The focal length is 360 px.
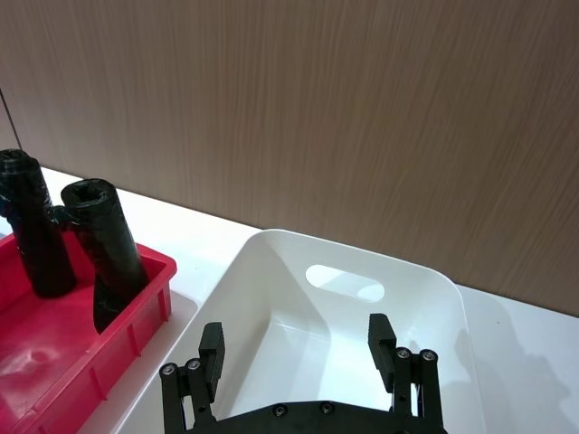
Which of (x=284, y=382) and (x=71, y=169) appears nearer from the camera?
(x=284, y=382)

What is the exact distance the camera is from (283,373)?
0.348 metres

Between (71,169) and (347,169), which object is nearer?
(347,169)

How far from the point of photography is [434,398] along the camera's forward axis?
0.122 m

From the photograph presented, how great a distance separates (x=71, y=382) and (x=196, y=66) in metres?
0.359

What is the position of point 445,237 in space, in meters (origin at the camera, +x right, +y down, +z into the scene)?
(0.200, 0.025, 0.450)

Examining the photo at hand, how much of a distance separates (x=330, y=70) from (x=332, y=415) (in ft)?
1.181

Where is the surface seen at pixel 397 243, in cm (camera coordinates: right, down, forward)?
(14.8, 3.5, 47.9)

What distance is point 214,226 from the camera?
0.532m

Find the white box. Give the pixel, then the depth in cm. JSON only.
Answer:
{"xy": [425, 283], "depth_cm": 32.3}

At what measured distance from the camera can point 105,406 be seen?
0.998 feet

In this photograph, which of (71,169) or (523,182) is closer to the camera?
(523,182)

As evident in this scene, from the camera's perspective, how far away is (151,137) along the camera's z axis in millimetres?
513

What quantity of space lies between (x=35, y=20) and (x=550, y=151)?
646 mm

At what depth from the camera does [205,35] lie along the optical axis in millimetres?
413

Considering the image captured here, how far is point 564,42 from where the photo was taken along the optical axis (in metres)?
0.313

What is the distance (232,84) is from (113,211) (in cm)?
23.2

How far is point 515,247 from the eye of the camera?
42.6cm
